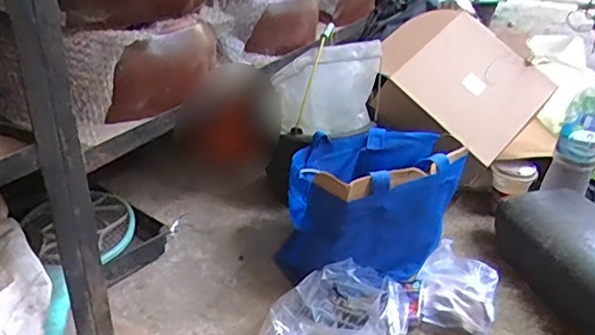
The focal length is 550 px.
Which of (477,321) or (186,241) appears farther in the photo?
(186,241)

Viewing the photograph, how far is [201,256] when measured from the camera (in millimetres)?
1037

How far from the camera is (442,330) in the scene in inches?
34.34

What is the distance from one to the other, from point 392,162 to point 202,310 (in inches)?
17.11

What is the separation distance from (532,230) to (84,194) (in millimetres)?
752

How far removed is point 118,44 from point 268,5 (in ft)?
1.585

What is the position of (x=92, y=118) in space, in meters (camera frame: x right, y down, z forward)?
(-0.253, -0.060, 0.677)

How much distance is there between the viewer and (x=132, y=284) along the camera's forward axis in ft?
3.182

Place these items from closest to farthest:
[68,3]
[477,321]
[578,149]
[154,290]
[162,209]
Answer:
[68,3]
[477,321]
[154,290]
[578,149]
[162,209]

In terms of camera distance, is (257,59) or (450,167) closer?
(450,167)

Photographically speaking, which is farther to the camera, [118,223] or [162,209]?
[162,209]

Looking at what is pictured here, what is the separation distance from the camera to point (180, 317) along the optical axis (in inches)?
35.51

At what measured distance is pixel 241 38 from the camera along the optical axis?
3.435 ft

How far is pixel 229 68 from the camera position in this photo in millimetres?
1056

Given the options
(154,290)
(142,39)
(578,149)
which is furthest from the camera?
(578,149)

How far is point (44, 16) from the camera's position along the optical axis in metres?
0.557

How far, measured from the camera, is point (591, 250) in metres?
0.906

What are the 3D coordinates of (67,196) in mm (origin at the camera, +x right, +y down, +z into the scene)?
(-263, 33, 628)

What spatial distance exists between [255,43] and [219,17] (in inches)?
7.63

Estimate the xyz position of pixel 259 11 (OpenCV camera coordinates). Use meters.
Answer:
(-0.072, -0.299, 1.050)

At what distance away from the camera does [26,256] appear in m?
0.711

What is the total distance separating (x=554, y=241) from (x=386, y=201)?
0.309m

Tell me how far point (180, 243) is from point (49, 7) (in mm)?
597
